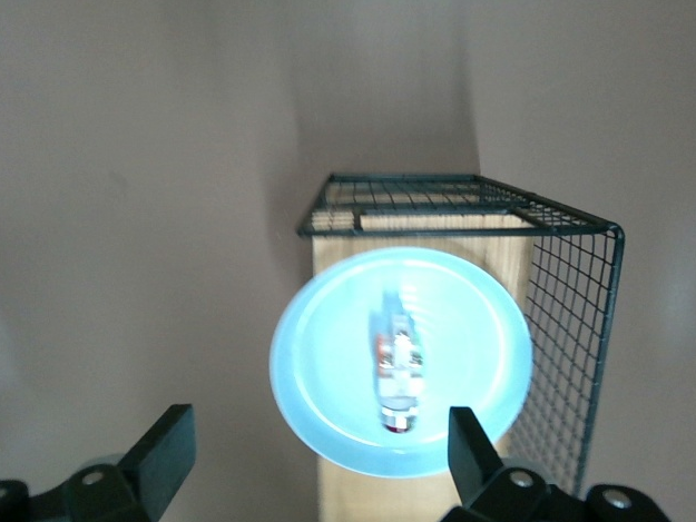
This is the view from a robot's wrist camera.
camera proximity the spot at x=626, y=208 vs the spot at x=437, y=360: the spot at x=437, y=360
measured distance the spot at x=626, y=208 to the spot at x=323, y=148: 320 millimeters
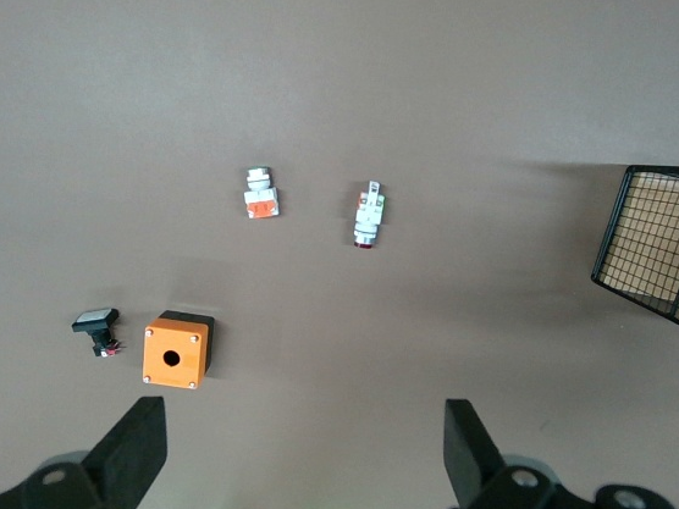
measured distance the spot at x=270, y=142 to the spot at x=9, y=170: 348 millimeters
